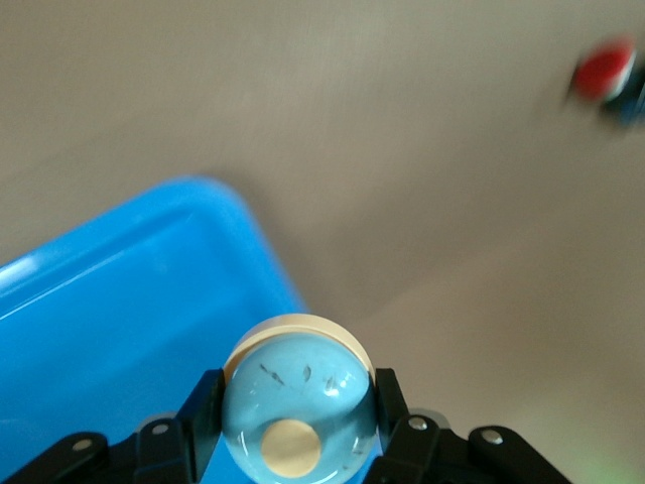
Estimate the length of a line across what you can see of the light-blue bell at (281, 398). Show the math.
Physical size ≈ 5.4 cm
Edge pixels: (223, 398), (375, 398)
Apparent size = 375 - 223 = 152 px
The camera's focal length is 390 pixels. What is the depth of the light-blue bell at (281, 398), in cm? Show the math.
Depth = focal length · physical size / apparent size = 390 · 5.4 / 152 = 13.9 cm
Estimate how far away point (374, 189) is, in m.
0.280
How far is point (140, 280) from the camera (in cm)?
24.0
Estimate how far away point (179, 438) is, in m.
0.108
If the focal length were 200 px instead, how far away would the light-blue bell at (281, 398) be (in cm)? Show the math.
Depth = focal length · physical size / apparent size = 200 · 5.4 / 152 = 7.1 cm
